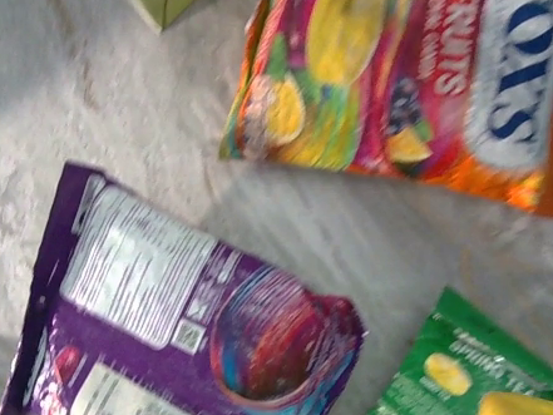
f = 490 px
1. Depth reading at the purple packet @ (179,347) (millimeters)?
206
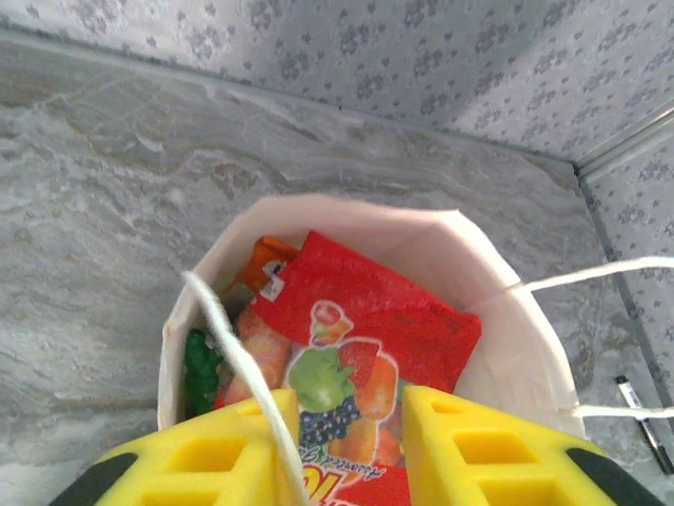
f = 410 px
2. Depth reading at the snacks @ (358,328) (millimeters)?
229
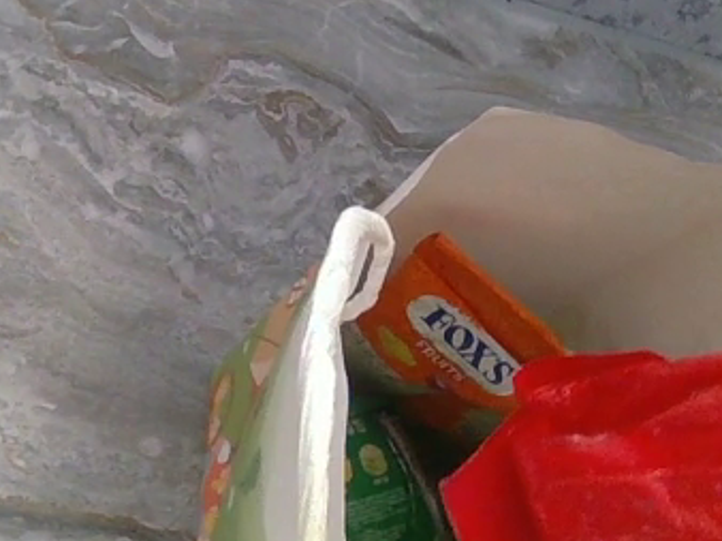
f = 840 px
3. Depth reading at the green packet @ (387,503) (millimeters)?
290
